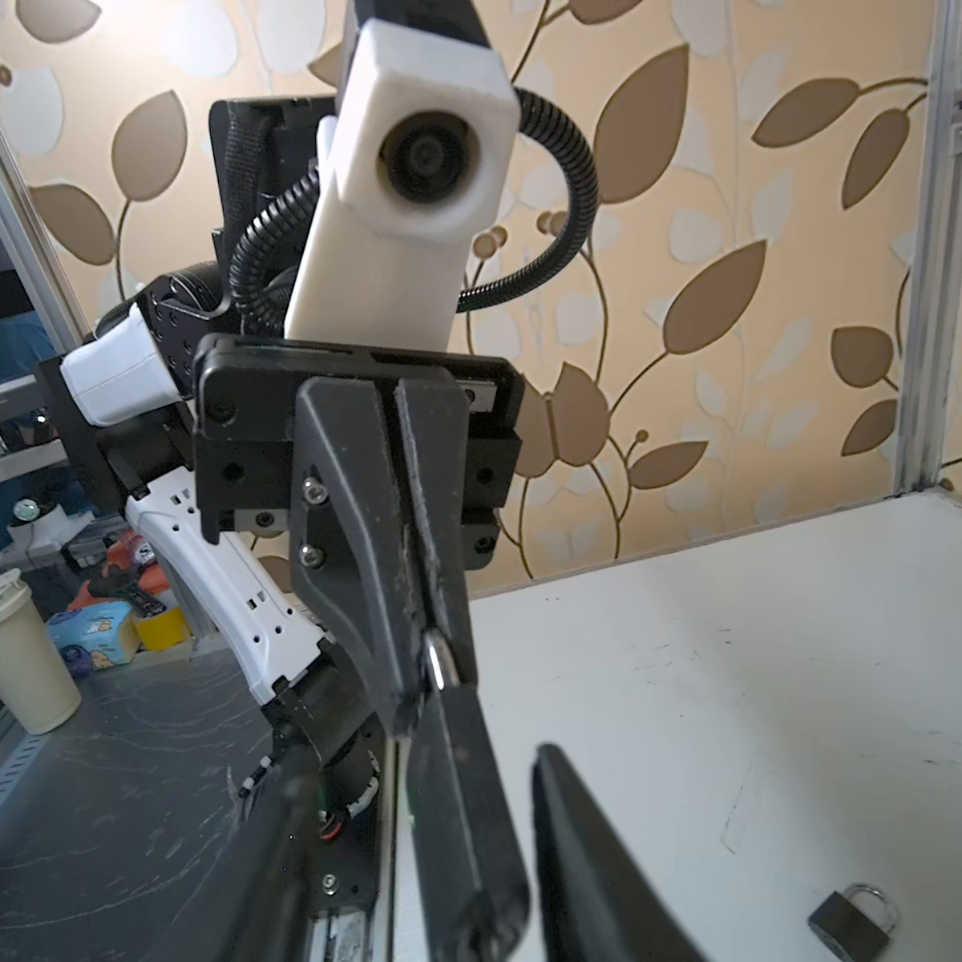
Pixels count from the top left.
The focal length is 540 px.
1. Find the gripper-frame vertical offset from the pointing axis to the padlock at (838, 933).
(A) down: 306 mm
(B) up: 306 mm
(A)
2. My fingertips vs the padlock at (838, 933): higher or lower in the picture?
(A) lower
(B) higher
(B)
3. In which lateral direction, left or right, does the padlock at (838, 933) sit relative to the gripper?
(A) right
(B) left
(A)
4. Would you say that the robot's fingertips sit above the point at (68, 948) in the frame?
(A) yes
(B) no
(A)
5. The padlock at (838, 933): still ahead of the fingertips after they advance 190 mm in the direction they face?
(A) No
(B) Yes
(A)
